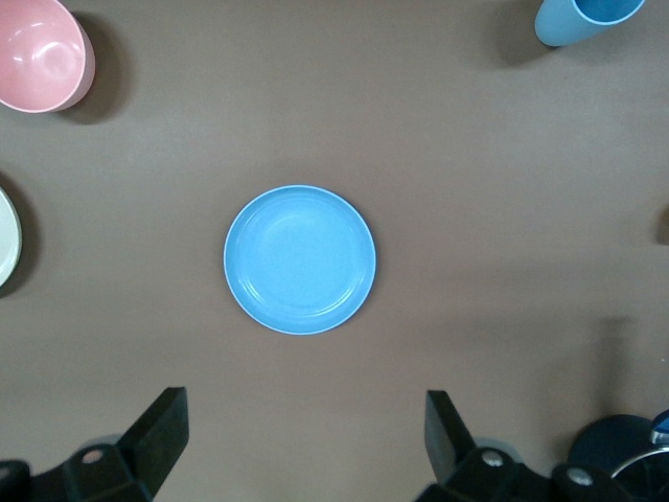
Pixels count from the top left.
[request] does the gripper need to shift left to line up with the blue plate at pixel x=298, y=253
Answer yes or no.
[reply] Yes.
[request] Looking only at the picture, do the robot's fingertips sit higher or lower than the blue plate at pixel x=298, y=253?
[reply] The robot's fingertips are lower in the picture.
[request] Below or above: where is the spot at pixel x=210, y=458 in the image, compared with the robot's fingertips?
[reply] In the image, the spot at pixel x=210, y=458 is below the robot's fingertips.
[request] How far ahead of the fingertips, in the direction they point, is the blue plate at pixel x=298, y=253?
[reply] 38.8 centimeters from the fingertips.
